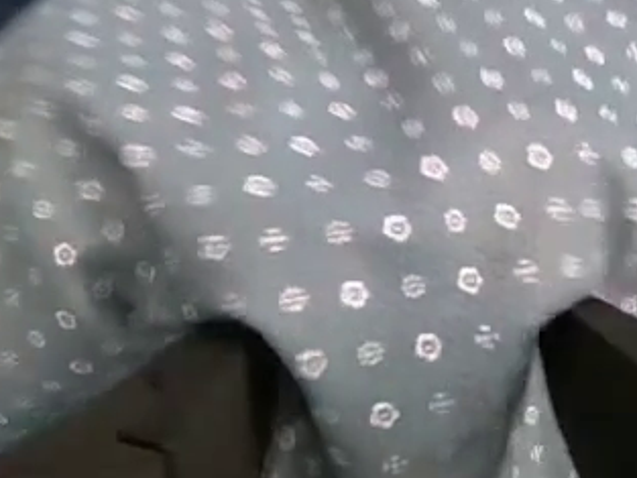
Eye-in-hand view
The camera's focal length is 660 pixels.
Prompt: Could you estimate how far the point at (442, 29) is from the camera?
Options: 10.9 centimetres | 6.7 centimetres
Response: 10.9 centimetres

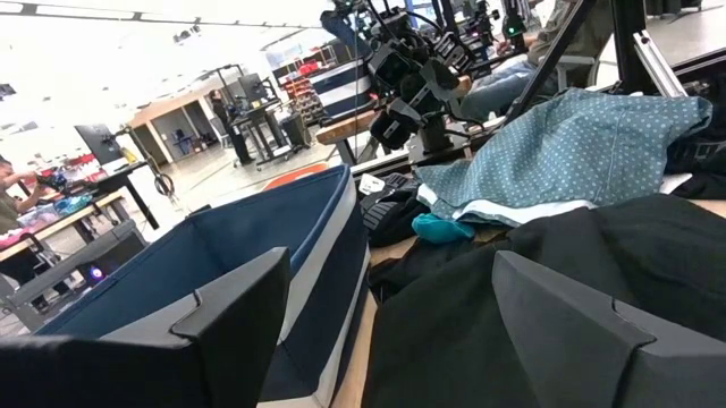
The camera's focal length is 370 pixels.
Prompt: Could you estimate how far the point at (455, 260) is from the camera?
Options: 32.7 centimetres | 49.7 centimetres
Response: 32.7 centimetres

